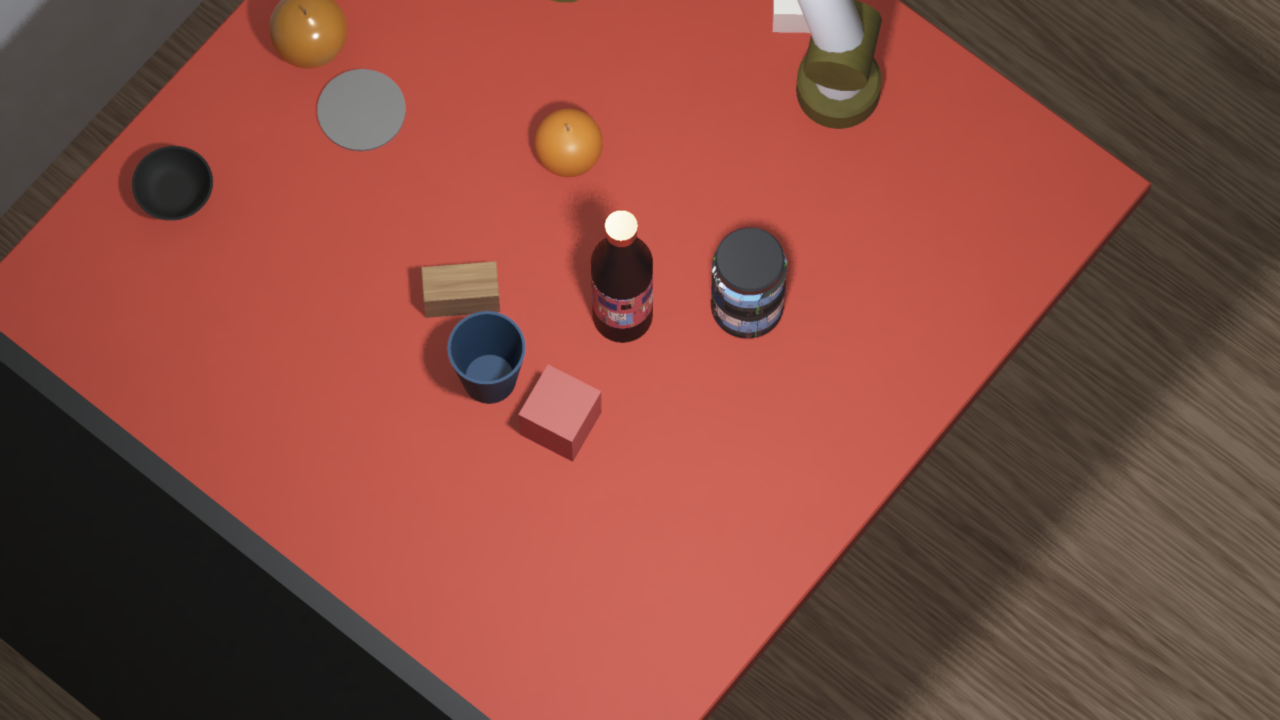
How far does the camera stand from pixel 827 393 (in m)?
4.435

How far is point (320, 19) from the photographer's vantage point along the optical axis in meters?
4.501

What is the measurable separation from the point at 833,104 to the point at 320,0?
1.714 feet

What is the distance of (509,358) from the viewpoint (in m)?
4.431

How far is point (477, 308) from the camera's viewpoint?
14.602ft

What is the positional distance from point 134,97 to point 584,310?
100.2cm

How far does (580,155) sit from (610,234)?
0.240m

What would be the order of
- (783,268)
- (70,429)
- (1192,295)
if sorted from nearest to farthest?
(70,429) < (783,268) < (1192,295)

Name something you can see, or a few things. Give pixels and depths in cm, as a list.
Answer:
- cup (487, 355): 444.5 cm
- coaster (361, 110): 453.8 cm

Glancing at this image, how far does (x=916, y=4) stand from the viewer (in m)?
5.314

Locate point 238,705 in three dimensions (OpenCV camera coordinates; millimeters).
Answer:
(-386, 332, 4339)

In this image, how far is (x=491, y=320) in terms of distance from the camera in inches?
172.58

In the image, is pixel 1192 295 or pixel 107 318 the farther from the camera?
pixel 1192 295

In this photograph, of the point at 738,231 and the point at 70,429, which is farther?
the point at 738,231

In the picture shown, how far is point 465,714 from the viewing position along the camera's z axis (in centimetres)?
370.6

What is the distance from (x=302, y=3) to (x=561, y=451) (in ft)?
1.726

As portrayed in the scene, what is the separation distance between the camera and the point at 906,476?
4.410 metres

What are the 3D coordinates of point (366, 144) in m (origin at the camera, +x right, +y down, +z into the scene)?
(-0.274, -0.216, 4.525)
